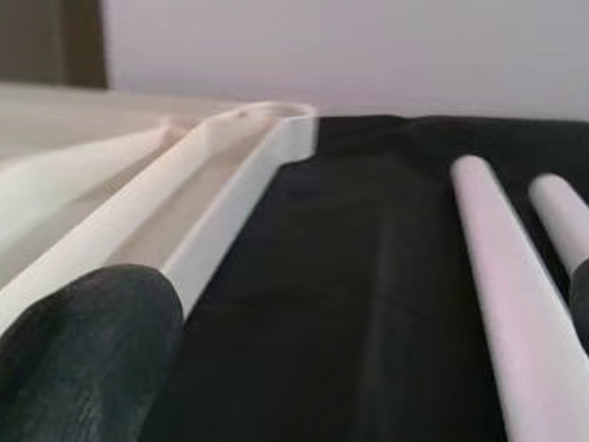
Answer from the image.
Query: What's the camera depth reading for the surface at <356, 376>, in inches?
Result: 10.8 in
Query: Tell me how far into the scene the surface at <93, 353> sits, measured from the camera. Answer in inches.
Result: 2.9 in
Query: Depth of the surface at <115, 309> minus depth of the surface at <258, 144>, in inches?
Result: -14.3 in
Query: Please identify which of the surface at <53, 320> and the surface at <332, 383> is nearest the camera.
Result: The surface at <53, 320>
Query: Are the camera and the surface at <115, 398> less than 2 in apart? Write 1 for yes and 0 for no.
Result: 0
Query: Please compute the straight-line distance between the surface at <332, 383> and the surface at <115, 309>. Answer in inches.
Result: 7.9 in
